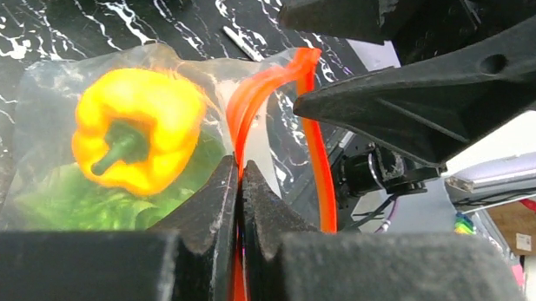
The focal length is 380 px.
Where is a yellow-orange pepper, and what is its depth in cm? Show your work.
Pixel: (139, 113)
Endpoints: (121, 186), (150, 70)
Apparent size = √((150 - 121)² + (186 - 70)²) = 120 px
Physical size ≈ 6.8 cm
Depth = focal length × physical size / apparent size = 380 × 6.8 / 120 = 21.5 cm
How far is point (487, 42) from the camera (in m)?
0.14
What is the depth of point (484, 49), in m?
0.14
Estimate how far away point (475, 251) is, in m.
0.03
